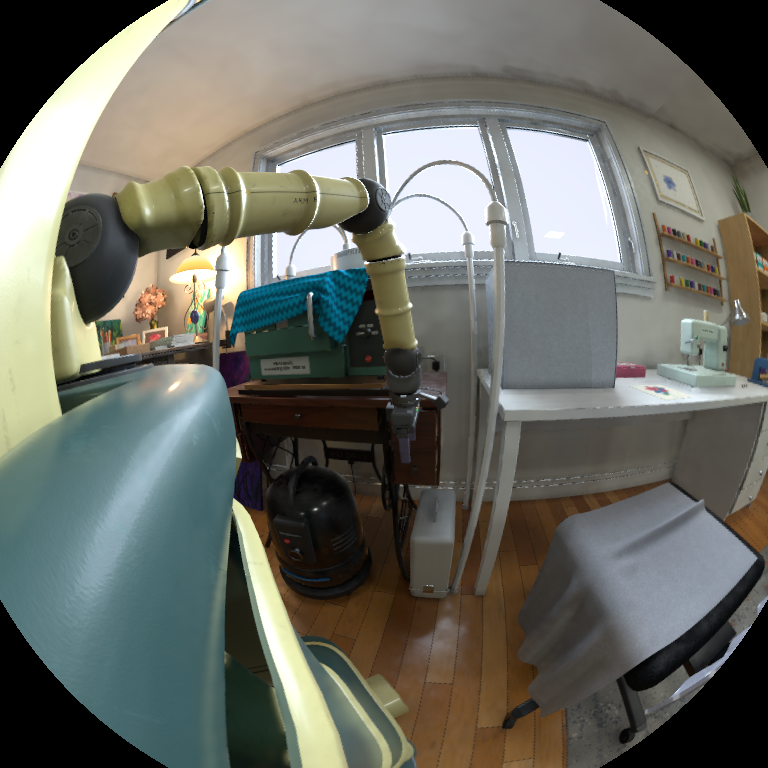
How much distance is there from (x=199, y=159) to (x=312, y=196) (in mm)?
2486

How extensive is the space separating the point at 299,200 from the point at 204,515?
1.014 ft

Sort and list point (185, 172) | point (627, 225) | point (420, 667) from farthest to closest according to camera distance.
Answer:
point (627, 225) > point (420, 667) > point (185, 172)

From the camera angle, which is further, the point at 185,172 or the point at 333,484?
the point at 333,484

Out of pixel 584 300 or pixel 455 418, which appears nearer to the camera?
pixel 584 300

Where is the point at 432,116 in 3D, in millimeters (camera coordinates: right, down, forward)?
(281, -1552, 959)

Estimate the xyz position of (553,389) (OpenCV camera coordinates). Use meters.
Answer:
(0.535, 0.017, 0.720)

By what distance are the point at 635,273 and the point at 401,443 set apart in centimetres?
155.8

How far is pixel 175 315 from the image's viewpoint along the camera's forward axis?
163.4 centimetres

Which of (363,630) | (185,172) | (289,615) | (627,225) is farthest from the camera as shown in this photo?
(627,225)

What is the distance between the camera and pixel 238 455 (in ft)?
0.412

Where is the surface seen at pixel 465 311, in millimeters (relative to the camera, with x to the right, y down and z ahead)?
(379, -337, 1162)

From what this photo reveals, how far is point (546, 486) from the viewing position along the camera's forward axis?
3.972 ft

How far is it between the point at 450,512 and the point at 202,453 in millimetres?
895

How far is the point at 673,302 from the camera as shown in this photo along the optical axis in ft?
2.657

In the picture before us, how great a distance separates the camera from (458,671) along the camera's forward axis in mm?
431

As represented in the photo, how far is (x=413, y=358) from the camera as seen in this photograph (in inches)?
20.57

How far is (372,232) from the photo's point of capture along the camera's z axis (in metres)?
0.379

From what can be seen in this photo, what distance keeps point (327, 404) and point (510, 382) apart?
55.9cm

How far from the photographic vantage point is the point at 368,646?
0.559 m

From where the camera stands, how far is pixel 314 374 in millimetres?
810

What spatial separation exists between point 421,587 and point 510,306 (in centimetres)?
98.3

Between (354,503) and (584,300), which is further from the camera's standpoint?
(354,503)
